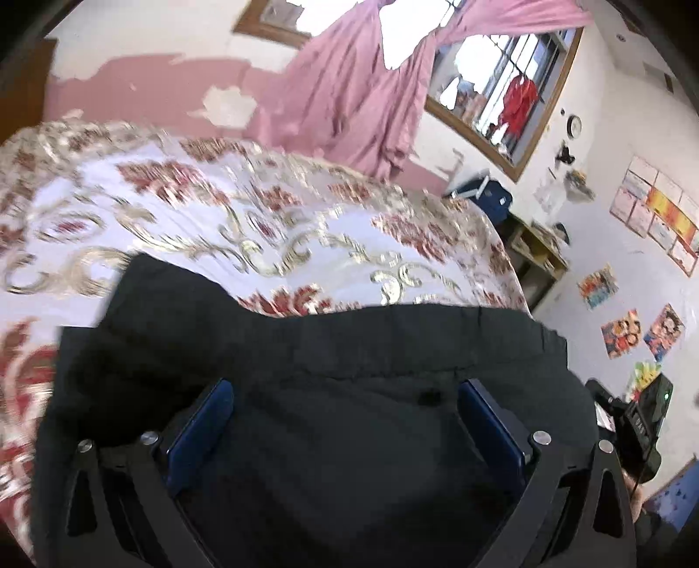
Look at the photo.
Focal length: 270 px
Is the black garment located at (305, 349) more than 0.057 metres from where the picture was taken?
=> yes
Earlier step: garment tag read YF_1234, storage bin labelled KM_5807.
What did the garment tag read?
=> YF_1234
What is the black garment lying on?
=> It is lying on a white cover with a red and gold floral pattern.
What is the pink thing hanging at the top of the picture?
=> It is a pink curtain hanging at the window.
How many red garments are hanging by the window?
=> One.
